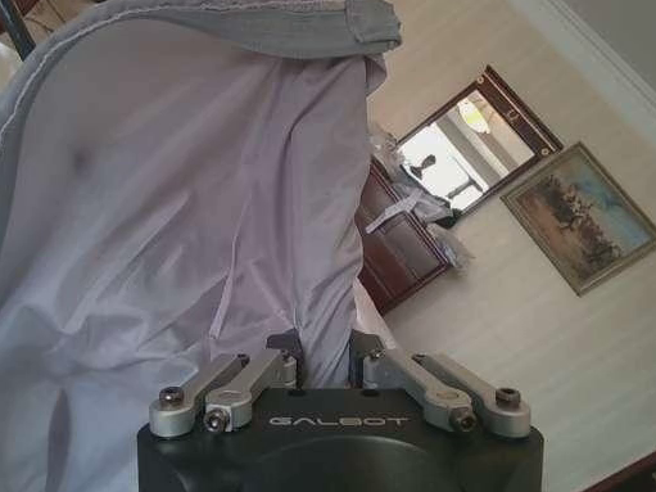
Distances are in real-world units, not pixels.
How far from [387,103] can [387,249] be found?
1221mm

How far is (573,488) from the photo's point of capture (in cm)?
332.8

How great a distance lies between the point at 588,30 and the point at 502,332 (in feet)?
6.895

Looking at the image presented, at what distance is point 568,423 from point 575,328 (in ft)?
2.012

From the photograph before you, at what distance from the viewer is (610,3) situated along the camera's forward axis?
3.021 meters

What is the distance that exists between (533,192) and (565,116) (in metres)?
0.554

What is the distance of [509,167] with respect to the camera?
347.1cm

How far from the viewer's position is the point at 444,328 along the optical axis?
3.582 metres

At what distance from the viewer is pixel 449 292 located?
3583mm

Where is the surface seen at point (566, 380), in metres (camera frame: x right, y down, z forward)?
(1.544, 0.874, 3.371)

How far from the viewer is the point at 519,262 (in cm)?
347.3

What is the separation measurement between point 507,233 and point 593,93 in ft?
3.547

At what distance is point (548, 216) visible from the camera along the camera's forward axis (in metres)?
3.424

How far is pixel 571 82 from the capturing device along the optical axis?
3.436 meters

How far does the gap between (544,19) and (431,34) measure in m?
0.760

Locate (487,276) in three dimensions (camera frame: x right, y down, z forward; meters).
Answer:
(1.085, 0.209, 3.524)

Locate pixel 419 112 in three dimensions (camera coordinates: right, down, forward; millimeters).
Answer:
(661, -979, 3690)

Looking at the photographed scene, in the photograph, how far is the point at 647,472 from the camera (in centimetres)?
313.5
